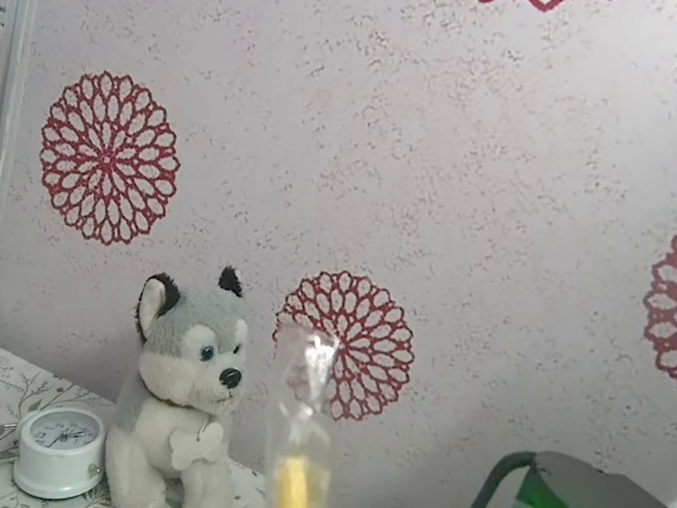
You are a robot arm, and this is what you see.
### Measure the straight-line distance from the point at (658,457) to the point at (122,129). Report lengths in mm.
726 millimetres.

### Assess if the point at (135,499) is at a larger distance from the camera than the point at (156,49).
No.

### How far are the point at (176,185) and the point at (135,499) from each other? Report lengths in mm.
351 millimetres.

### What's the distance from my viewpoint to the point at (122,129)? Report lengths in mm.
706 millimetres.

